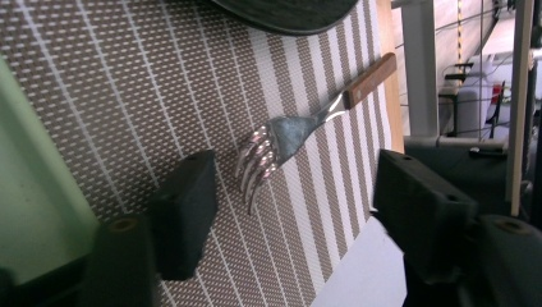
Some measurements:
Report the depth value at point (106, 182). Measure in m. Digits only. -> 0.084
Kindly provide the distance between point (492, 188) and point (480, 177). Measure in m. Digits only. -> 0.107
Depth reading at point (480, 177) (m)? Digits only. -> 1.661
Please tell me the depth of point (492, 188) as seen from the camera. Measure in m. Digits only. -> 1.572
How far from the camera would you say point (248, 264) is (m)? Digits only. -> 0.133
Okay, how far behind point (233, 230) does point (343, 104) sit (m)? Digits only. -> 0.049
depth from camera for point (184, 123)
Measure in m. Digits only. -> 0.101
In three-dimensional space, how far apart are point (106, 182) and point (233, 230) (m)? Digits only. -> 0.058
